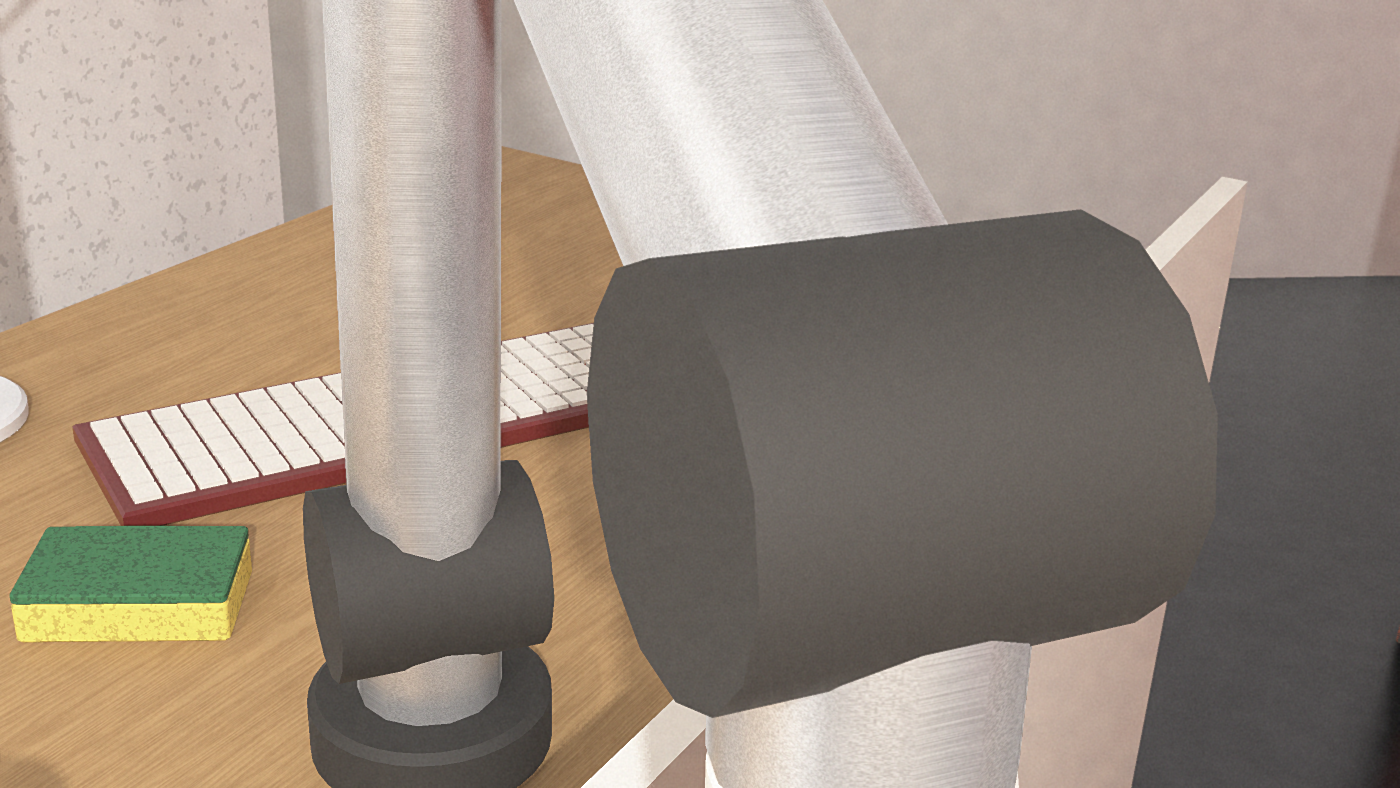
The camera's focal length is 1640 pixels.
**Question:** Is the distance from the camera to the sponge @ (132, 584) greater than the distance to pixel (975, 602)? Return a boolean.
**Answer:** True

**Question:** Looking at this photo, is pixel (508, 429) or pixel (138, 676) farther from where the picture was taken?
**Answer:** Pixel (508, 429).

**Question:** What's the distance from my viewpoint to pixel (425, 672)?
**Answer:** 73.4cm.

